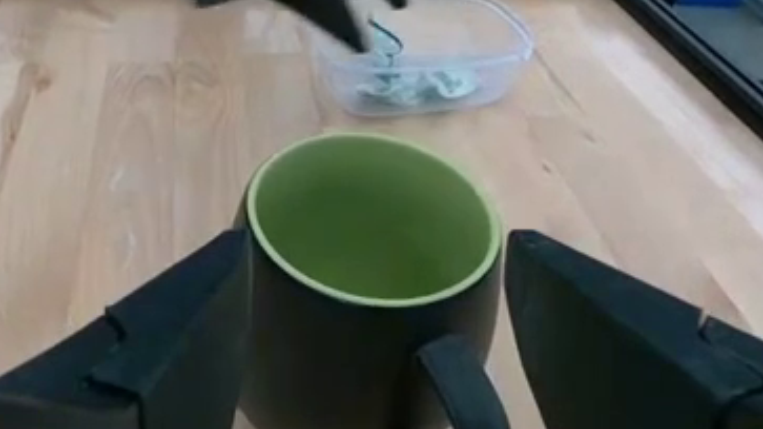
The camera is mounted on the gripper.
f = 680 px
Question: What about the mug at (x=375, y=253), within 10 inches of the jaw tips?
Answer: yes

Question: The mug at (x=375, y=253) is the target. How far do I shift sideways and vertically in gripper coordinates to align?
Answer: right by 0.6 inches and down by 3.2 inches

